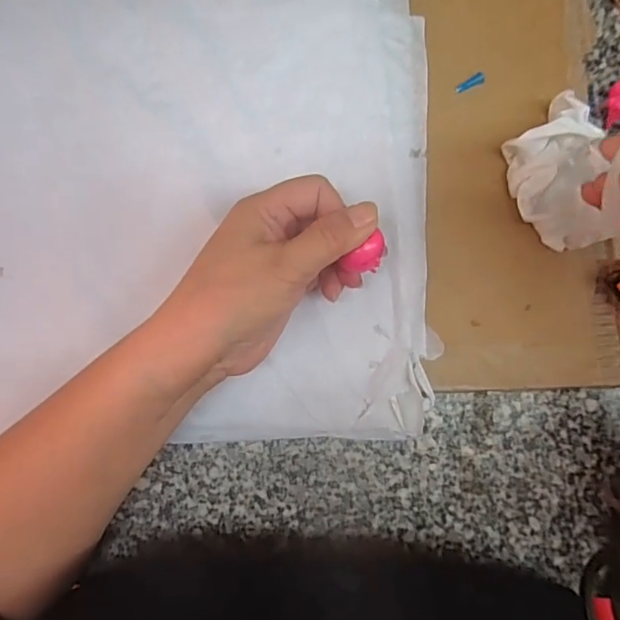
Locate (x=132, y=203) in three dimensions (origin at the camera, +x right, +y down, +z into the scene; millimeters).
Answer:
(-109, -65, 296)

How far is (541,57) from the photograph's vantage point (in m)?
0.34

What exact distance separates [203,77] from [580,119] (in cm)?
22.2

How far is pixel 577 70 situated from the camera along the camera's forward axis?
0.34 meters

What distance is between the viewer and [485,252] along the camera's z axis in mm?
316

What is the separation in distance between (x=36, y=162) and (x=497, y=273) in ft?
0.95

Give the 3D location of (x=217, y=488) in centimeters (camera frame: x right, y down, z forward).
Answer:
(-5.6, 10.4, 30.5)

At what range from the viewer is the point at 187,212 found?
29.7 cm

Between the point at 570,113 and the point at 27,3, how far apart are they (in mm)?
334

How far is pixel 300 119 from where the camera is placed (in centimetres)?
30.4

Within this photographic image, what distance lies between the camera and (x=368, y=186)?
0.998 ft

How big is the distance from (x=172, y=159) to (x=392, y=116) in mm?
137

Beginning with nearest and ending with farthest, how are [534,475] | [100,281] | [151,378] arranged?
[151,378] → [100,281] → [534,475]

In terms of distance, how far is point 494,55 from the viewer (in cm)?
33.0

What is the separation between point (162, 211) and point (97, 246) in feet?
0.15

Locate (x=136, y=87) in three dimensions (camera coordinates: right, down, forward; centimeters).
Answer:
(-10.9, -13.9, 29.9)

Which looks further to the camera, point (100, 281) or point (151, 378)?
point (100, 281)

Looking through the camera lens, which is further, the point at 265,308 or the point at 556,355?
the point at 556,355

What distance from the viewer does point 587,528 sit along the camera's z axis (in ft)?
1.06

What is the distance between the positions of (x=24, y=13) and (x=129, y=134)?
102mm

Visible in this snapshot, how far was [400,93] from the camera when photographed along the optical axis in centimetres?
30.8

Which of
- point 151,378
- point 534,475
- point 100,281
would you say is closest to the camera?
point 151,378

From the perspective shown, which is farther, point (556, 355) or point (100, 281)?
point (556, 355)
